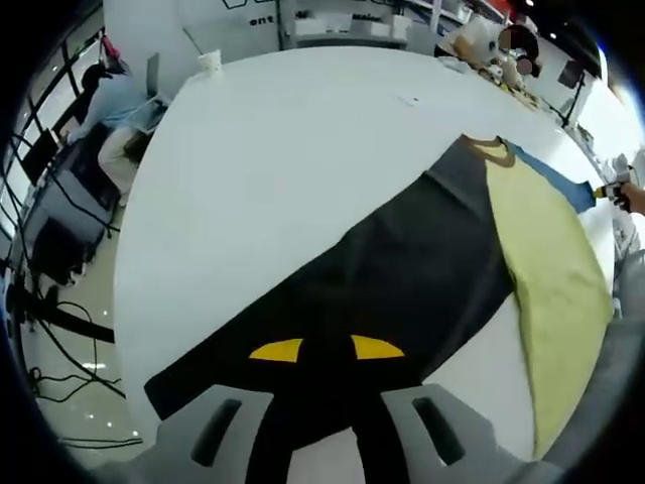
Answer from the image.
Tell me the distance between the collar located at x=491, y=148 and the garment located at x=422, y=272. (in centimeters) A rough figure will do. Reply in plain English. From the collar located at x=491, y=148 to the garment located at x=422, y=272 it is 27 cm.
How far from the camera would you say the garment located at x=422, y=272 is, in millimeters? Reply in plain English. The distance from the camera to the garment located at x=422, y=272 is 148 mm.
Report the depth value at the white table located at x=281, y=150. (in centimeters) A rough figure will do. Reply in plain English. The white table located at x=281, y=150 sits 22 cm from the camera.
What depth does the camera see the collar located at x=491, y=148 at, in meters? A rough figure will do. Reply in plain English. The collar located at x=491, y=148 is at a depth of 0.24 m.
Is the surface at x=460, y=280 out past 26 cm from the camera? no
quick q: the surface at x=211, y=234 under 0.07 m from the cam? no
